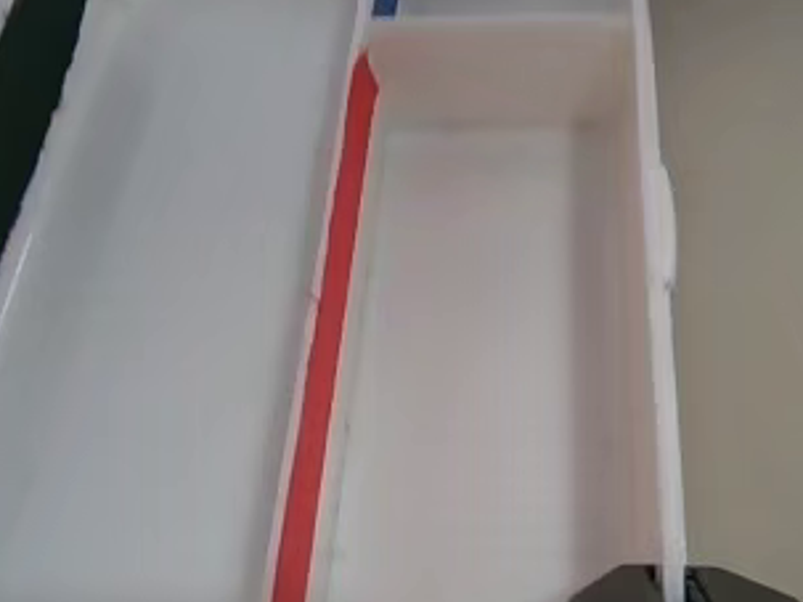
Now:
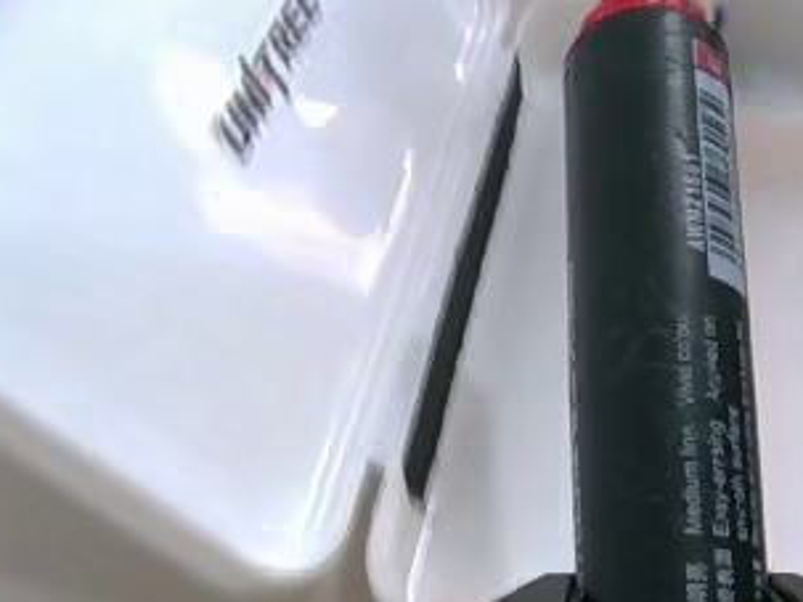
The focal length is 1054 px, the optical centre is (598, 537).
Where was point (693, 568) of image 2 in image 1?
moved
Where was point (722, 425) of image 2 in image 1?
moved
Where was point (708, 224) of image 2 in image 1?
moved
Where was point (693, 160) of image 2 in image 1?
moved
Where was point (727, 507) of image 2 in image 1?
moved
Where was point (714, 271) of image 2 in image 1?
moved
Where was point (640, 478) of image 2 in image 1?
moved
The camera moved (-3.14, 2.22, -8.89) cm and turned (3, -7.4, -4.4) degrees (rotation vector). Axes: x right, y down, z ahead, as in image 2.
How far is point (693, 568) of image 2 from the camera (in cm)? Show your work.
Same point in image 1: it moved, so can't triangulate
Depth ≈ 8.9 cm
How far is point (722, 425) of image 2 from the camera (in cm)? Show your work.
Same point in image 1: it moved, so can't triangulate
Depth ≈ 9.7 cm
